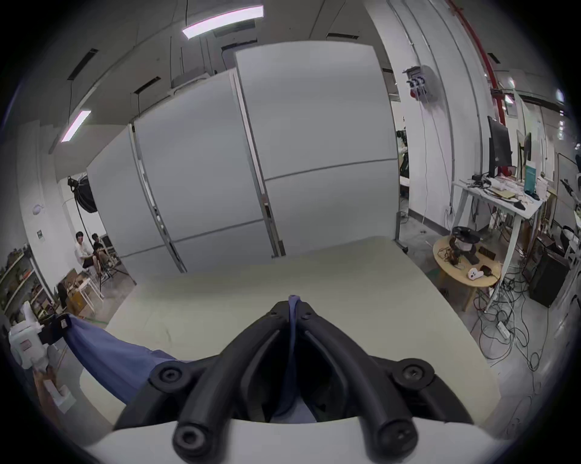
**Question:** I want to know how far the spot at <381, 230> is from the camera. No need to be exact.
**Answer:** Around 151 cm.

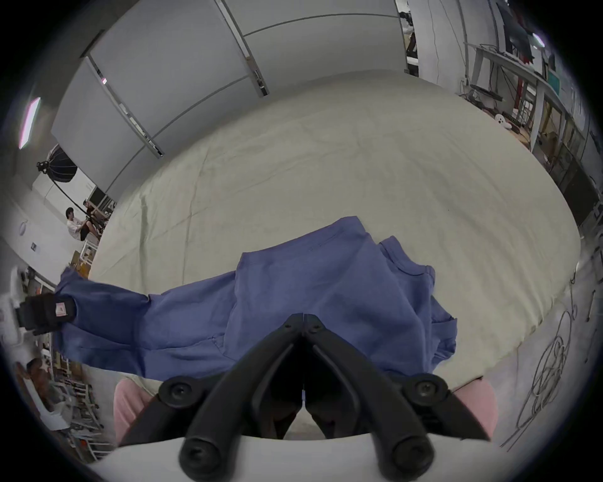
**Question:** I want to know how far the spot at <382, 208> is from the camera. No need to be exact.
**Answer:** Around 22 cm.

